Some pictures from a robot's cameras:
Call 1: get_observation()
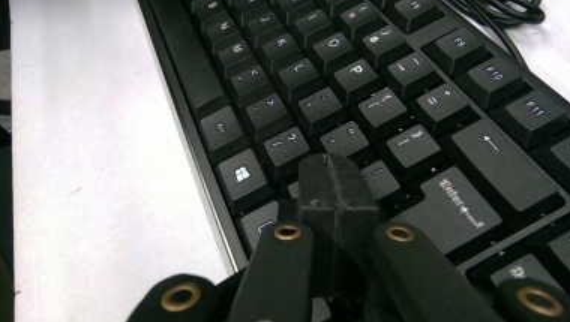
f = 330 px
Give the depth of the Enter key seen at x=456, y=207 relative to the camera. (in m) 0.099
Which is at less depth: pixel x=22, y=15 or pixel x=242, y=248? pixel x=242, y=248
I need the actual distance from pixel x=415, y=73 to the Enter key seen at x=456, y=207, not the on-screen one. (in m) 0.053
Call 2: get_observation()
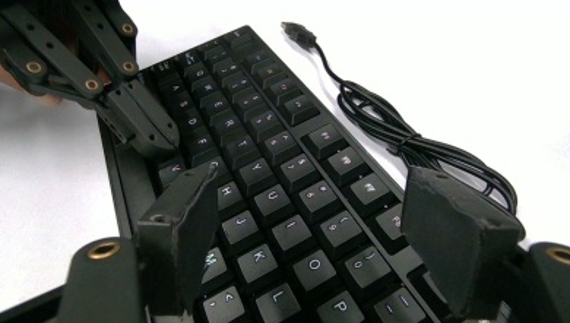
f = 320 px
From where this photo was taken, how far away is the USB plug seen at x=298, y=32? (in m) 0.251
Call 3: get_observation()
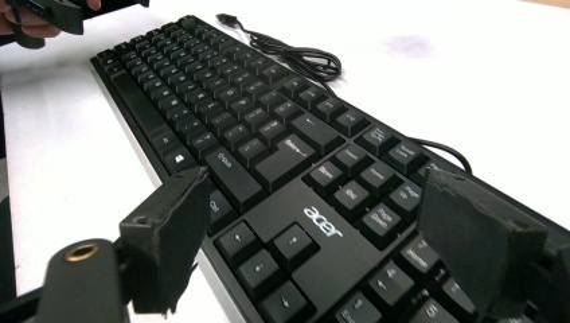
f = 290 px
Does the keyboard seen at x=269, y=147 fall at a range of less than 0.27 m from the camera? Yes.
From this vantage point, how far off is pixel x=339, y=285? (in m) 0.122
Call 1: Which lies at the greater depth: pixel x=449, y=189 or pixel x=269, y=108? pixel x=269, y=108
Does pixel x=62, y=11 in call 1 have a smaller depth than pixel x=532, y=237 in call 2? No.
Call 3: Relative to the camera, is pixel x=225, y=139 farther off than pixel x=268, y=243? Yes.
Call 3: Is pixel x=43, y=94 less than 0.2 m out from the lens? No.
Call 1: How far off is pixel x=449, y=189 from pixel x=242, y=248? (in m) 0.069
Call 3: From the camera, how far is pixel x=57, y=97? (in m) 0.298
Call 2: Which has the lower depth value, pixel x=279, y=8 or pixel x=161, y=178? pixel x=161, y=178
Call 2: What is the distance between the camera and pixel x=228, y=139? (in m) 0.178
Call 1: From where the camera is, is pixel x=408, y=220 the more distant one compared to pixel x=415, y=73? No.
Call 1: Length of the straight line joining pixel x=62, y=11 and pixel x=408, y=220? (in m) 0.268
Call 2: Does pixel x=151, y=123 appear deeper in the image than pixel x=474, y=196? Yes.
